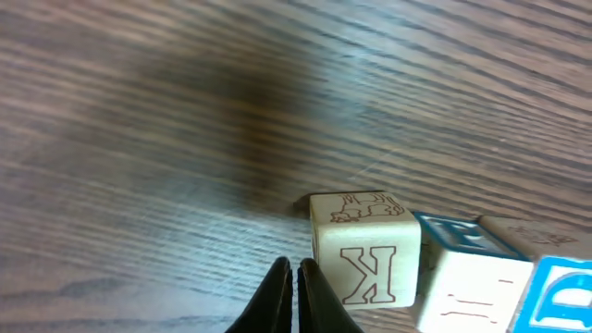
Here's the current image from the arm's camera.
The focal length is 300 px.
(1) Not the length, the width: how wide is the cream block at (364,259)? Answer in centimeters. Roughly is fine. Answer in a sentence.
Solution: A grasp on the cream block at (364,259) requires a jaw opening of about 3 centimeters.
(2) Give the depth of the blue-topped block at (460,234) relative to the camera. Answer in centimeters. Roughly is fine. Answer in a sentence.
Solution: The estimated depth of the blue-topped block at (460,234) from the camera is 10 centimeters.
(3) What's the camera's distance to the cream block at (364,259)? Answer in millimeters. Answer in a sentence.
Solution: Relative to the camera, the cream block at (364,259) sits at a depth of 91 millimeters.
